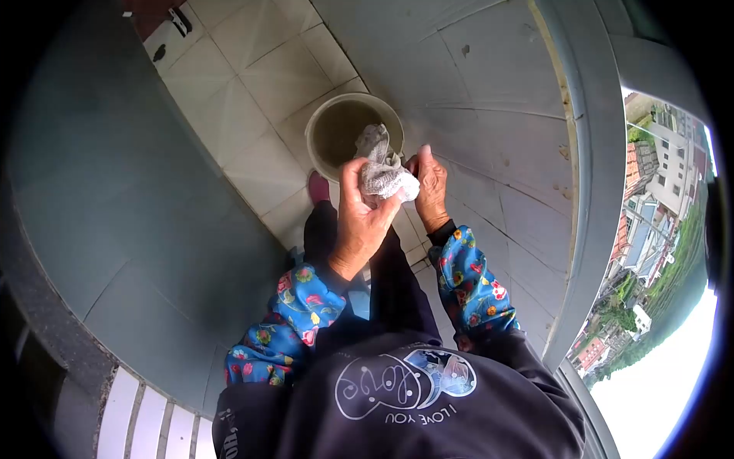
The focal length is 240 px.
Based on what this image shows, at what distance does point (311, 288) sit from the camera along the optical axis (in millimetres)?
274

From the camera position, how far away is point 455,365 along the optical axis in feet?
0.711

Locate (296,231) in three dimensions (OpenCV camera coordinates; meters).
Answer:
(-0.325, 0.010, 1.069)

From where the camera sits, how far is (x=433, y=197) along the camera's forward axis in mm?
366

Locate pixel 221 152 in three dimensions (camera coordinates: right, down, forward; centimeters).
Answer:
(-60.6, -33.0, 82.5)

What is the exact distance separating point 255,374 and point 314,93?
0.919m

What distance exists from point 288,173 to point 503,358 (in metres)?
0.973

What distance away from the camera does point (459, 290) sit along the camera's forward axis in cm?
35.0

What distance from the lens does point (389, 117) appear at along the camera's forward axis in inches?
25.49

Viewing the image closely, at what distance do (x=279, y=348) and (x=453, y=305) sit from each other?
0.909 feet

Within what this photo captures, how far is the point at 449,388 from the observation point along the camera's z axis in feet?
0.623

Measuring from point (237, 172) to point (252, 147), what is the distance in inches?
5.10

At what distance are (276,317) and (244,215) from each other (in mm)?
722

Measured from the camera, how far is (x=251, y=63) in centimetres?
68.0

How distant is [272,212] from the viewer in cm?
101.4

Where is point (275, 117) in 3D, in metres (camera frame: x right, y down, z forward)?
(-0.358, -0.448, 0.822)

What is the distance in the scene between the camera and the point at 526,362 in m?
0.205
